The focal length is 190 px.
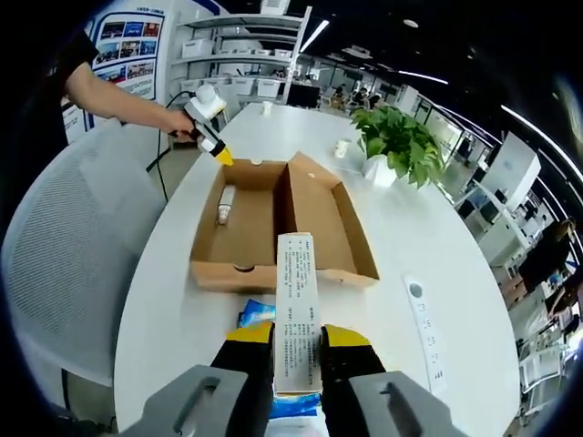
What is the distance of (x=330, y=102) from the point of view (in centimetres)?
441.3

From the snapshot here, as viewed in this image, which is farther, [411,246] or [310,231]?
[411,246]

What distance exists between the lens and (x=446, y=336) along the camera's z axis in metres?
0.305

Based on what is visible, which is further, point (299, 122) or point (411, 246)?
point (299, 122)

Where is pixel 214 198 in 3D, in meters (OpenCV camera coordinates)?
(-0.167, -0.072, 0.350)

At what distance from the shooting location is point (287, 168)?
1.408 ft

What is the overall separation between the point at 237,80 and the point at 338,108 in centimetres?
392.1

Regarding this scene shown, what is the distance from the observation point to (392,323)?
12.42 inches

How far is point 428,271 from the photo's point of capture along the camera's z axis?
43.2cm

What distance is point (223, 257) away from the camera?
335 millimetres

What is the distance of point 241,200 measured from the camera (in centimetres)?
44.8

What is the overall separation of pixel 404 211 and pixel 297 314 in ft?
2.039

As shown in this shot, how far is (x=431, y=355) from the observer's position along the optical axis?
0.272m

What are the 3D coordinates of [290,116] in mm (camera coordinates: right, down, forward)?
(-62, -812, 1138)

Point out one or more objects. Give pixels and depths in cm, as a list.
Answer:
- white worktop [429, 218]: 62.0 cm
- white remote [425, 330]: 31.3 cm
- long white printed packet [298, 309]: 11.6 cm
- blue pouch [258, 314]: 24.5 cm
- white tube [226, 202]: 39.3 cm
- open shoe box [272, 222]: 42.0 cm

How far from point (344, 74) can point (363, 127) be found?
238.79 inches

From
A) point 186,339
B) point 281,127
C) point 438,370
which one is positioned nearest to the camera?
point 186,339

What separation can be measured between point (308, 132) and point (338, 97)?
16.587 feet
